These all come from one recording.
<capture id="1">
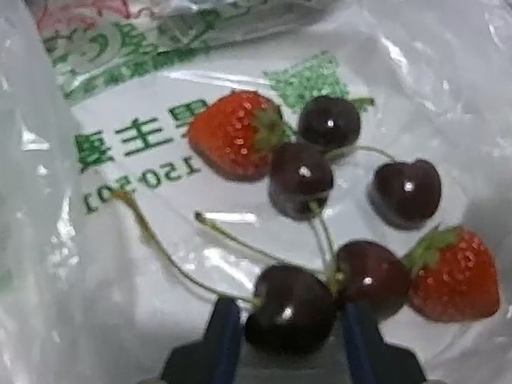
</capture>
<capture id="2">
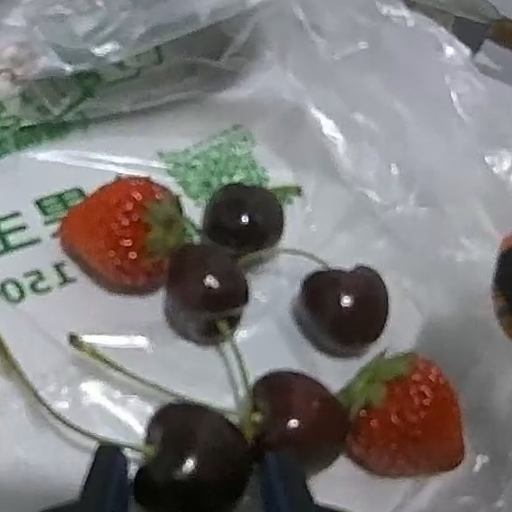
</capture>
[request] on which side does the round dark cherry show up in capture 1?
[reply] right
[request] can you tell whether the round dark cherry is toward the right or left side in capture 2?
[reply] right
